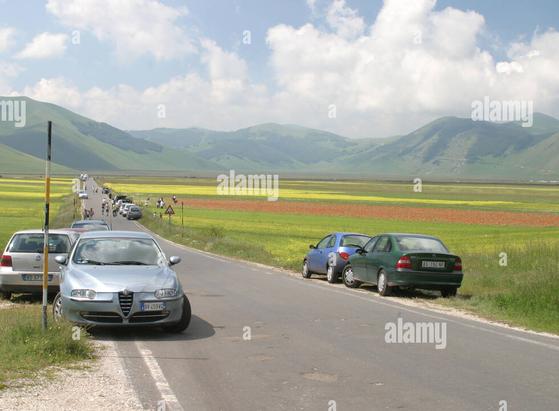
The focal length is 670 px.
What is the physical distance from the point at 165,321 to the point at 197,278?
31.4 ft

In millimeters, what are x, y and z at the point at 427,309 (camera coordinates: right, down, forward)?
(3081, 2176, 14002)

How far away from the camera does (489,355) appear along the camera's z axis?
9.19 metres

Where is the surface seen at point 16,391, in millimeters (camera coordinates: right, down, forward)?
(-2723, 1928, 6764)

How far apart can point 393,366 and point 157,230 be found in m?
40.0

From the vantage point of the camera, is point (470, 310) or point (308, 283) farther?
point (308, 283)

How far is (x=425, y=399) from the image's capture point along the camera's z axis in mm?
6785

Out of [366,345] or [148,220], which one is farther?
[148,220]

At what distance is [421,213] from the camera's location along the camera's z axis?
66.5 meters

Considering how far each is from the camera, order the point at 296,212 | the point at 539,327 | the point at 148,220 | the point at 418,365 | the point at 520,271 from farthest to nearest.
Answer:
the point at 296,212 → the point at 148,220 → the point at 520,271 → the point at 539,327 → the point at 418,365

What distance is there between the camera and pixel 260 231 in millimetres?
46785

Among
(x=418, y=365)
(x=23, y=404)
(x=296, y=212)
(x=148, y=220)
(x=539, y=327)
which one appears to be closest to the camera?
(x=23, y=404)

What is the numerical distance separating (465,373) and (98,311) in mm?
5297

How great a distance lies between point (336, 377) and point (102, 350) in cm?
344

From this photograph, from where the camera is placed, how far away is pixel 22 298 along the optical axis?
47.9 feet

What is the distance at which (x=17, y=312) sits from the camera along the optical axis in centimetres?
1146

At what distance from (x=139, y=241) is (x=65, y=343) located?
371 centimetres

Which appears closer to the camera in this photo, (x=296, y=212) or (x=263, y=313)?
(x=263, y=313)

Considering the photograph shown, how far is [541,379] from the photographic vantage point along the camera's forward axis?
7757 mm

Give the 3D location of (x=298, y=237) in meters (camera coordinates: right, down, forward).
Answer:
(1.20, 2.03, 42.12)

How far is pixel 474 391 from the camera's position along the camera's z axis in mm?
7162

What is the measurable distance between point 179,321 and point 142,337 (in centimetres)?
63

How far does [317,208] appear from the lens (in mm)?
76236
